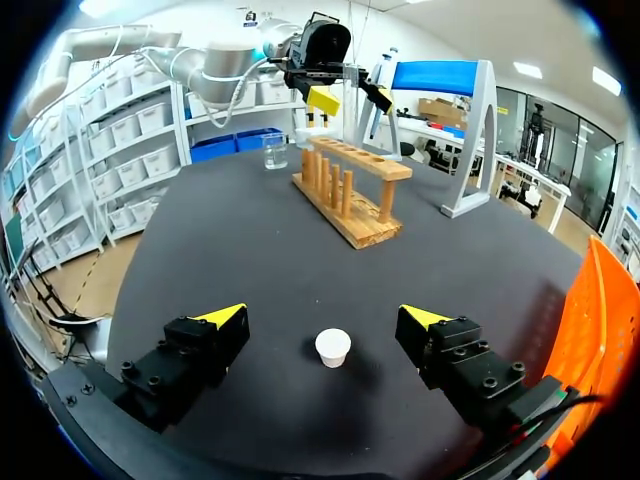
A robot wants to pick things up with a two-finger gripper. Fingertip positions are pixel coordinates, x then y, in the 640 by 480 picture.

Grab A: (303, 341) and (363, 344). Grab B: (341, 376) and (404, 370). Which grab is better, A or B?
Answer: A

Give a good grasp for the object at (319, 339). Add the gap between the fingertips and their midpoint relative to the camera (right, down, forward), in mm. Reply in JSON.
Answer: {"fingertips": [[301, 353], [364, 354]], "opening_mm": 43, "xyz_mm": [6, 83, 127]}

